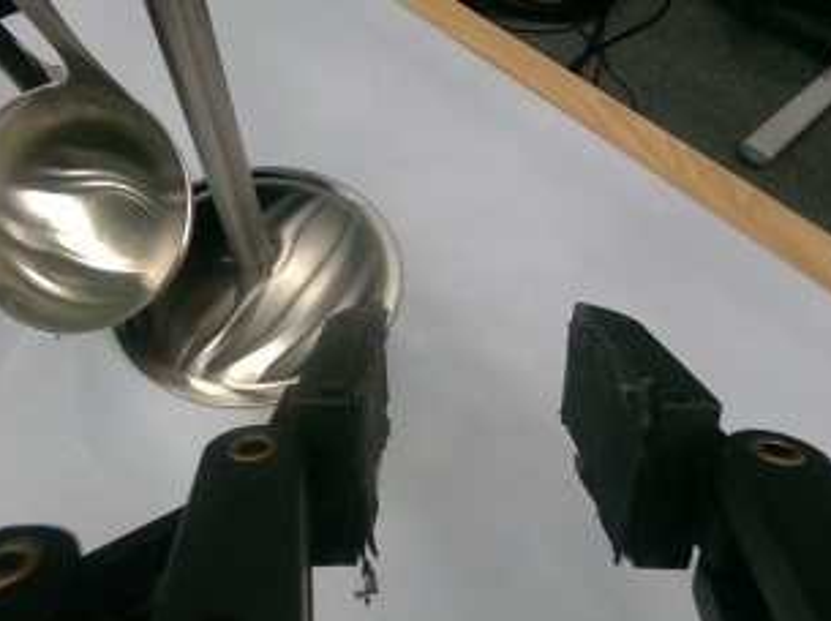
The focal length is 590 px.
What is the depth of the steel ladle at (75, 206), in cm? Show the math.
Real size ≈ 7.4 cm
Edges: (34, 324), (118, 85)
Size in pixels = √((118 − 34)² + (324 − 85)²) = 253 px
Depth = focal length × real size / size in pixels = 590 × 7.4 / 253 = 17.3 cm
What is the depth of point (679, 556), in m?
0.079
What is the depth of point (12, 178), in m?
0.173
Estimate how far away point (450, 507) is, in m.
0.257
